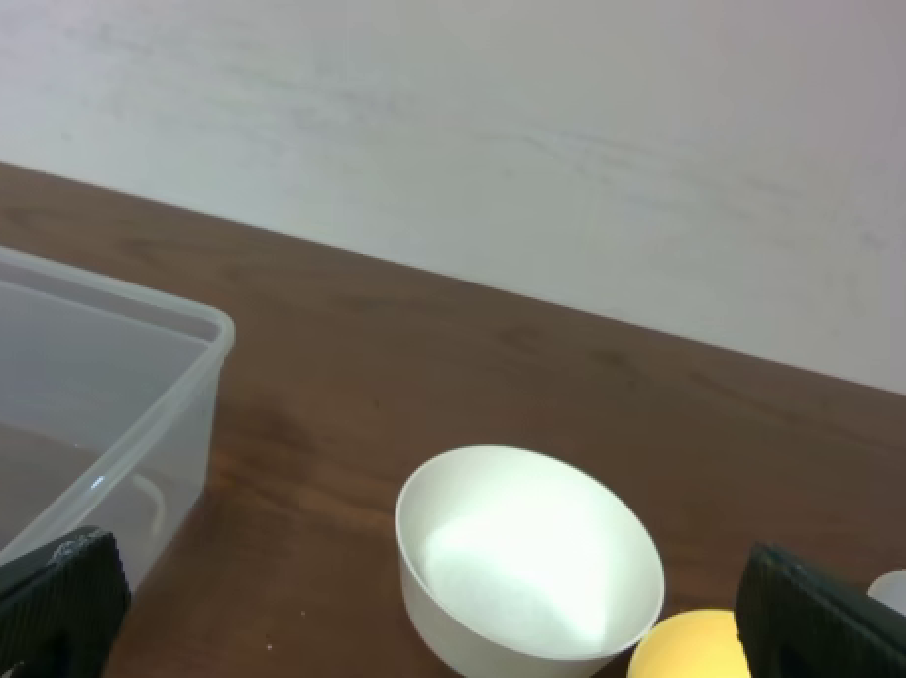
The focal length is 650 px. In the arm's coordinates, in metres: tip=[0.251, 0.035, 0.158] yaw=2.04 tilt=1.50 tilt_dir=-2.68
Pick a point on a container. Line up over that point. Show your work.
Container: pixel (4, 377)
Spot straight below the gripper: below the picture
Error right in the picture: about -0.200 m
Error up in the picture: about 0.216 m
Picture right, in the arm's axes = (cos(yaw), sin(yaw)) = (cos(2.04), sin(2.04)) = (-0.452, 0.892)
Picture up, in the arm's axes = (-sin(yaw), cos(yaw)) = (-0.892, -0.452)
Move = error right * picture right + error up * picture up = -0.200 * (-0.452, 0.892) + 0.216 * (-0.892, -0.452) = (-0.102, -0.276) m
Goal = tip + move = (0.251, 0.035) + (-0.102, -0.276) = (0.149, -0.241) m
Length of the move = sqrt((-0.102)^2 + (-0.276)^2) = 0.294 m
Already lined up (within 0.02 m)? 0.294 >= 0.02, so no
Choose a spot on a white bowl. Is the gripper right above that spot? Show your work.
White bowl: pixel (530, 558)
Spot straight below the gripper: below the picture
Error right in the picture: about 0.081 m
Error up in the picture: about 0.175 m
Picture right, in the arm's axes = (cos(yaw), sin(yaw)) = (cos(2.04), sin(2.04)) = (-0.452, 0.892)
Picture up, in the arm's axes = (-sin(yaw), cos(yaw)) = (-0.892, -0.452)
Move = error right * picture right + error up * picture up = 0.081 * (-0.452, 0.892) + 0.175 * (-0.892, -0.452) = (-0.193, -0.007) m
Goal = tip + move = (0.251, 0.035) + (-0.193, -0.007) = (0.058, 0.028) m
Length of the move = sqrt((-0.193)^2 + (-0.007)^2) = 0.193 m
Lined up (within 0.02 m)? 0.193 >= 0.02, so no
